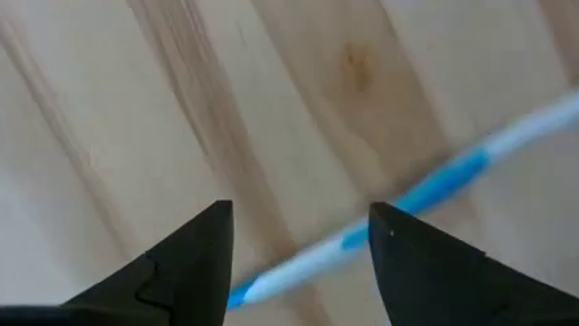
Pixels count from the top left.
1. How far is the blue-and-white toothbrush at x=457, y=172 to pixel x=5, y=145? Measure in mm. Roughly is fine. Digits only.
192
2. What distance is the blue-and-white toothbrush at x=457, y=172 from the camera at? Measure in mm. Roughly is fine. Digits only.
168
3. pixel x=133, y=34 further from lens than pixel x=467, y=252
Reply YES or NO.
YES.
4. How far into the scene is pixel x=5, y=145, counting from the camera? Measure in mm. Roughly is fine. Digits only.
183
